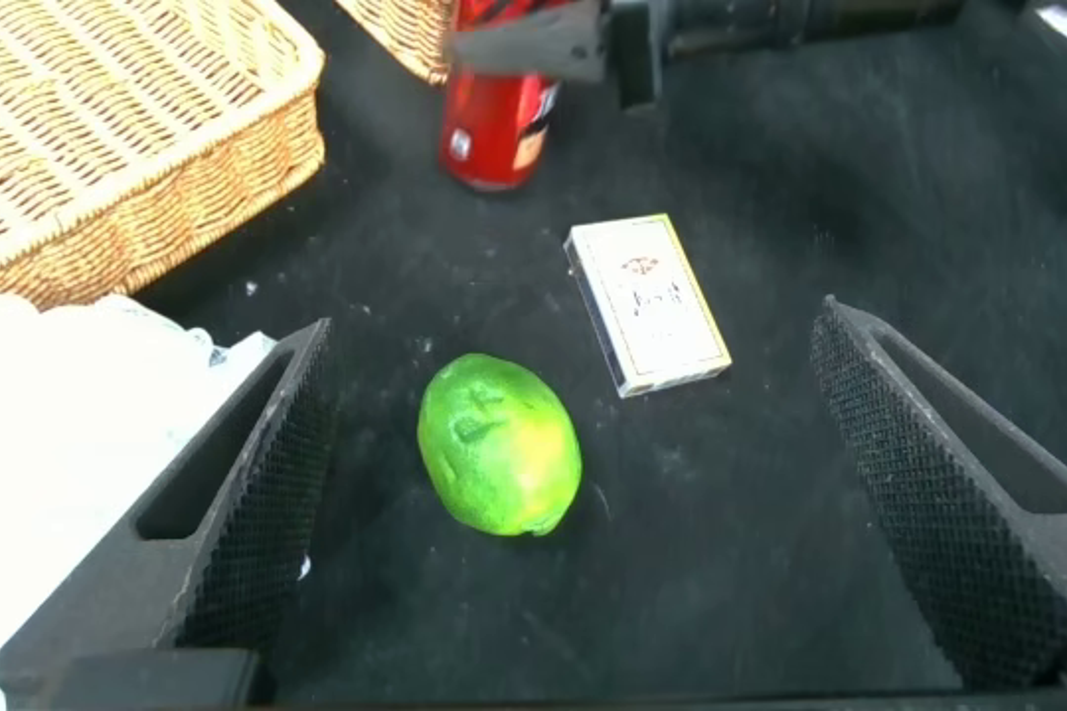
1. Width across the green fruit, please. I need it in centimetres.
approximately 6.6 centimeters
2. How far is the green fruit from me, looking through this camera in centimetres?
approximately 24.9 centimeters
